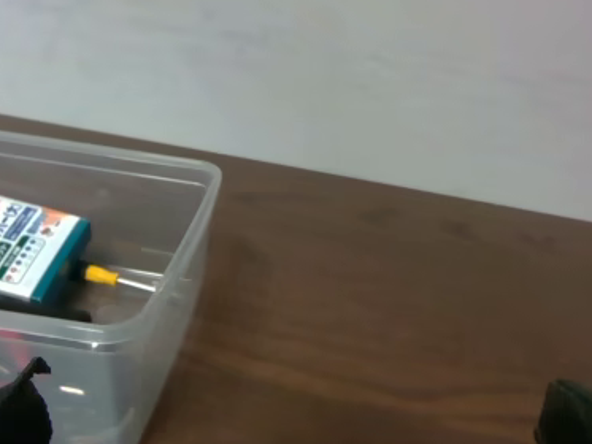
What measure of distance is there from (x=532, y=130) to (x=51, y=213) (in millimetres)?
484

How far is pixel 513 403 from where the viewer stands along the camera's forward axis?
0.34 meters

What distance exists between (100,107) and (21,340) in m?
0.47

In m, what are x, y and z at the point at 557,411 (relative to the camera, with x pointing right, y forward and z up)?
(0.047, 0.091, -0.034)

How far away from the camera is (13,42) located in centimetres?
60.7

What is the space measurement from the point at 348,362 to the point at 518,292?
19.4 centimetres

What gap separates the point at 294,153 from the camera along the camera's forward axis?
2.032 feet

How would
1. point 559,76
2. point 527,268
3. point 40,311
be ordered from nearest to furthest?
point 40,311
point 527,268
point 559,76

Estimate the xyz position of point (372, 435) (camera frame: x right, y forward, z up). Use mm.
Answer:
(45, 300, -126)

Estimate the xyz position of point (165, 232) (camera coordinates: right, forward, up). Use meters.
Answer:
(-0.096, 0.378, -0.008)

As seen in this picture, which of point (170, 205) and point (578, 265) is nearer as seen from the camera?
point (170, 205)

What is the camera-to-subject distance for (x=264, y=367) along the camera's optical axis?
1.104ft

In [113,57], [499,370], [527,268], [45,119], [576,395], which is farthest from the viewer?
[45,119]

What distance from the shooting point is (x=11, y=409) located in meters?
0.08

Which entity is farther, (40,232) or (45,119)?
(45,119)

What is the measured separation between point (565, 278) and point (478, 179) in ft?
0.53

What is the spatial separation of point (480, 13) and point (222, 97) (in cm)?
28.5

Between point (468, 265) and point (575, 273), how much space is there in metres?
0.11

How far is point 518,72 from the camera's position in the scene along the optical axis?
535 mm

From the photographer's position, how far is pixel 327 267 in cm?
45.2

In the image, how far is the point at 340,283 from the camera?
0.43 meters

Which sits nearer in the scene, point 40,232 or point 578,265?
point 40,232

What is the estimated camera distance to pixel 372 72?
1.818 ft
